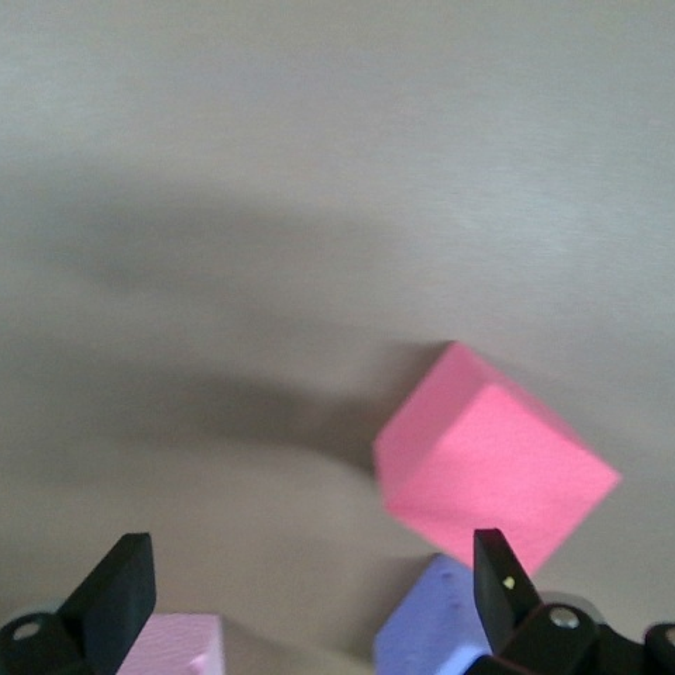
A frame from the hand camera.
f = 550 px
Right now, the light blue block near column 433, row 636 is 3.7in from the gripper tips.
In the gripper's forward direction, the gap from the tips to the pink block near column 474, row 456 measures 1.1in.
Viewed through the wrist-mounted camera, the pink block near column 474, row 456 is displaced vertically from the gripper's boresight by 0.6in up.
To line the gripper up with the pink block near column 474, row 456, it needs to move 2.1in to the right.
